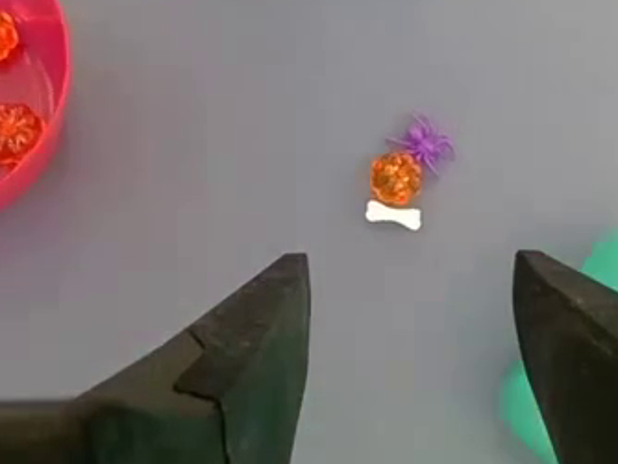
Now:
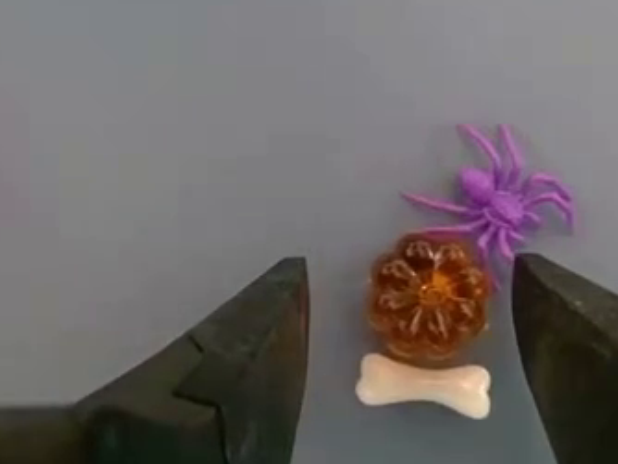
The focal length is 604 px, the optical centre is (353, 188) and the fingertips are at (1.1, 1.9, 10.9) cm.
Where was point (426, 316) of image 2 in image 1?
[396, 182]
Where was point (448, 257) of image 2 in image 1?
[405, 160]
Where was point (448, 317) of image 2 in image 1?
[403, 186]
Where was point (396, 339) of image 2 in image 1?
[382, 193]
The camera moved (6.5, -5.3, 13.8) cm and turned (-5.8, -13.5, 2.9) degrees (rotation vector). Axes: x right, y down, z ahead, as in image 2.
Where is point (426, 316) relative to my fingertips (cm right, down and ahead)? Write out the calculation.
In image 1: (396, 182)
Lens distortion: small
With the camera's turn undone = (396, 182) rotated by (5.8, 13.5, -2.9) degrees = (543, 113)
Disparity in y = 113 - 316 = -203 px
Pixels from centre = 113 - 188 = -75 px
Depth = (focal length · move down - pixels from centre · move ahead) / disparity = (604 · (-5.3) - (-75) · 13.8) / (-203) = (-3201.2 - (-1035)) / (-203) = -2166.2 / (-203) = 10.7 cm
Right of the camera = (x - centre x) · depth / focal length = (426 - 353) · 10.7 / 604 = 1.3 cm
Down from the camera = (y - centre y) · depth / focal length = (316 - 188) · 10.7 / 604 = 2.3 cm
Offset = (right, down, depth) - fingertips = (1.3, 2.3, 10.7) - (1.1, 1.9, 10.9) = (0.2, 0.4, -0.2) cm
Would the fingertips close on that exact spot? yes
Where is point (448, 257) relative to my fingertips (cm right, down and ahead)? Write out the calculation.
In image 1: (405, 160)
Lens distortion: small
With the camera's turn undone = (405, 160) rotated by (5.8, 13.5, -2.9) degrees = (552, 88)
Disparity in y = 88 - 257 = -169 px
Pixels from centre = 88 - 188 = -100 px
Depth = (focal length · move down - pixels from centre · move ahead) / disparity = (604 · (-5.3) - (-100) · 13.8) / (-169) = (-3201.2 - (-1380)) / (-169) = -1821.2 / (-169) = 10.8 cm
Right of the camera = (x - centre x) · depth / focal length = (448 - 353) · 10.8 / 604 = 1.7 cm
Down from the camera = (y - centre y) · depth / focal length = (257 - 188) · 10.8 / 604 = 1.2 cm
Offset = (right, down, depth) - fingertips = (1.7, 1.2, 10.8) - (1.1, 1.9, 10.9) = (0.6, -0.7, -0.1) cm
Would the fingertips close on that exact spot? yes
